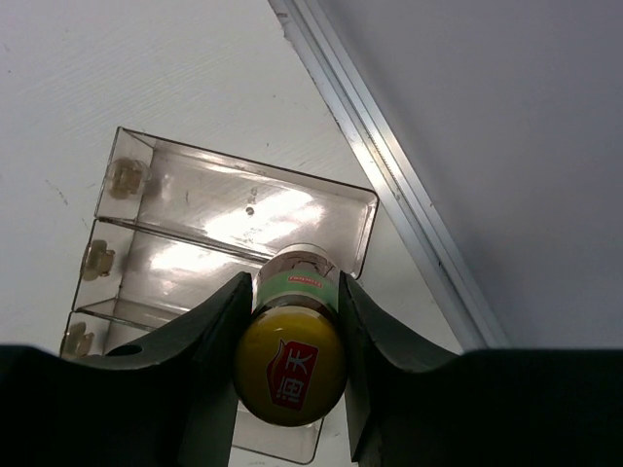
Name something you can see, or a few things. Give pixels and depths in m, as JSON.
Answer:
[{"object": "aluminium rail", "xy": [389, 165], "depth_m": 0.393}, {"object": "bottle", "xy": [290, 375], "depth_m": 0.104}]

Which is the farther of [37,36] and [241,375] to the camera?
[37,36]

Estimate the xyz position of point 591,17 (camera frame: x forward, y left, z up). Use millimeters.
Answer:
(314, -232, 185)

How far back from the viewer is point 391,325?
0.309 ft

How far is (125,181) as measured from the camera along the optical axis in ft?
1.09

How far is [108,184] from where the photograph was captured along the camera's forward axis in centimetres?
31.7

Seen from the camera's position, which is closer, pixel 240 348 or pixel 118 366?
pixel 118 366

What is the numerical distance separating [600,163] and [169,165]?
0.39m

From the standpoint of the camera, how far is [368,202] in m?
0.38

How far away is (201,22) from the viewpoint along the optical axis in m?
0.38

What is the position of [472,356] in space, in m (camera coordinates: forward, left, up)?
(0.035, -0.015, -0.011)

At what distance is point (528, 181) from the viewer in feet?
1.11

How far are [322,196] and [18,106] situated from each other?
0.32 meters

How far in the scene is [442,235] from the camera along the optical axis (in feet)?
1.30

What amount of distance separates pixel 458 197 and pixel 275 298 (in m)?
0.30

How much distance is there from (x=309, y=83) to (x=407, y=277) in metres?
0.22

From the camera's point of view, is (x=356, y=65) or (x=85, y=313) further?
(x=356, y=65)

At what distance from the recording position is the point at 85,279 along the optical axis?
0.32 meters
